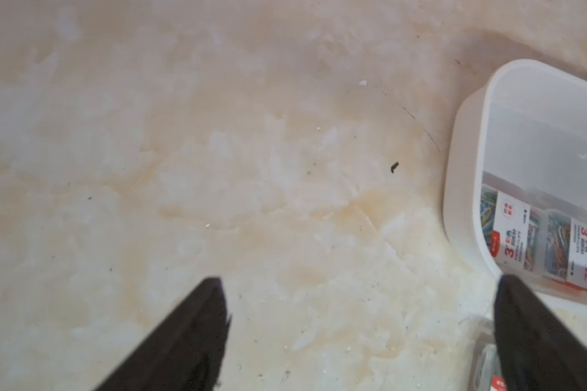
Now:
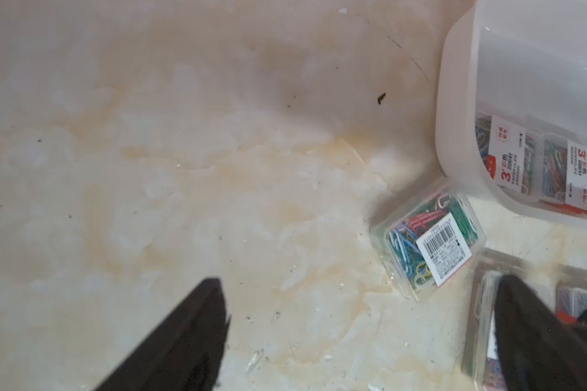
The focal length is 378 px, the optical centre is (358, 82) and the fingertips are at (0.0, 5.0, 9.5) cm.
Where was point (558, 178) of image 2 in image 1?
[561, 255]
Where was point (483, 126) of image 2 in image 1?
[489, 201]
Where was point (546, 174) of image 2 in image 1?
[549, 250]
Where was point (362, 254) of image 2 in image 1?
[369, 319]
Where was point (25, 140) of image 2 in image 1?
[78, 197]
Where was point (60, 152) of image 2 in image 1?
[106, 209]
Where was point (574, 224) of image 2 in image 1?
[574, 304]
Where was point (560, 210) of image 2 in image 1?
[562, 287]
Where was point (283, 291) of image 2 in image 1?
[294, 351]
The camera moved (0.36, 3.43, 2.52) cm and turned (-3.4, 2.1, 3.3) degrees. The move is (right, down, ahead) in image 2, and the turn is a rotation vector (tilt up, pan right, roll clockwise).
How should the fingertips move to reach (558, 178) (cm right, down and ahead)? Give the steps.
Match in image 1: (561, 255)
Lens distortion: small, but non-square pixels can throw off triangulation
Depth by eye ≈ 29.9 cm
Right of the camera ≈ 15.9 cm
Down from the camera ≈ 7.1 cm
From the fingertips = (right, down, depth) - fingertips = (15.9, 7.1, 29.9) - (0.0, 5.0, 9.5) = (15.9, 2.1, 20.4) cm
If I closed now, would that point be between the fingertips? no
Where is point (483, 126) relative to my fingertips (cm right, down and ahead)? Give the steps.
Match in image 1: (489, 201)
Lens distortion: small, but non-square pixels can throw off triangulation
Depth by eye ≈ 29.1 cm
Right of the camera ≈ 9.6 cm
Down from the camera ≈ 3.2 cm
From the fingertips = (right, down, depth) - fingertips = (9.6, 3.2, 29.1) - (0.0, 5.0, 9.5) = (9.6, -1.8, 19.6) cm
If I closed now, would that point be between the fingertips? no
